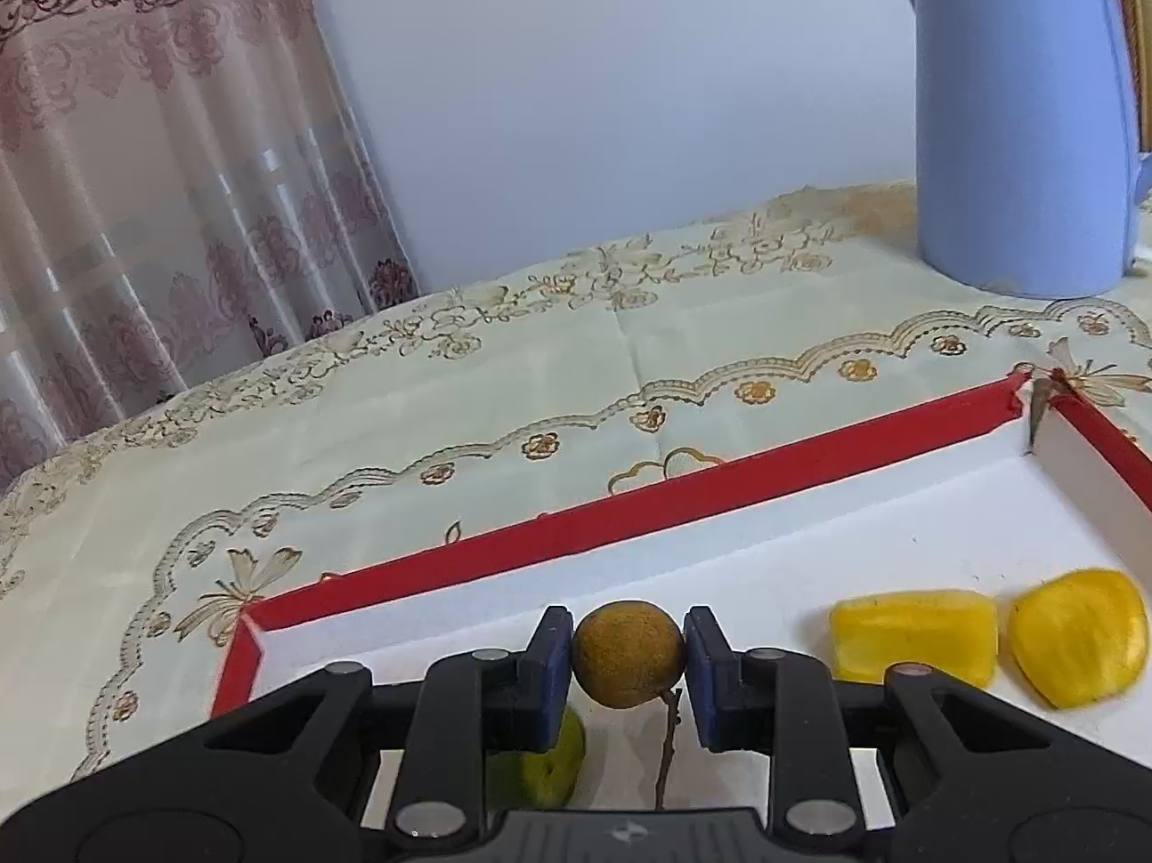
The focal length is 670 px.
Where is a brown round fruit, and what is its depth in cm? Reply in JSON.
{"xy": [630, 657], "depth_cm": 12.8}
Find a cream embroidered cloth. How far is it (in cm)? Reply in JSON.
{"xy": [586, 375], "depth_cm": 35.8}
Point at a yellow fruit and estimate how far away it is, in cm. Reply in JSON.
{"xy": [1080, 628], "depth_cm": 14.8}
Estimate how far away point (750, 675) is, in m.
0.103
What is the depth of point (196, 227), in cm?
80.3
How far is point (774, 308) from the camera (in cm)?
37.6
